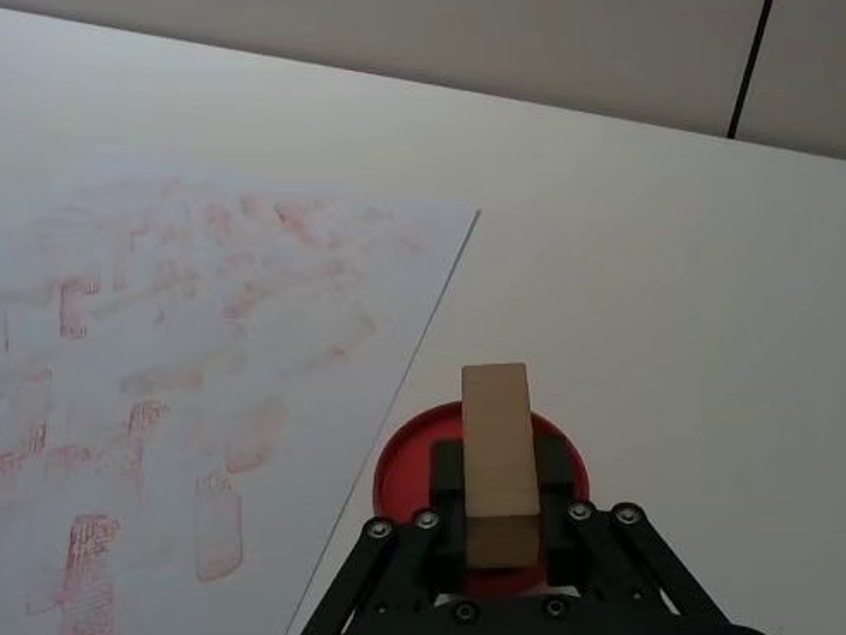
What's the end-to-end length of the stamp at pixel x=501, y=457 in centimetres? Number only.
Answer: 4.9
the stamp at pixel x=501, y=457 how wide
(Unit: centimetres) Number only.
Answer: 1.7
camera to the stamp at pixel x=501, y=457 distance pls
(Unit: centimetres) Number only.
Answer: 16.0
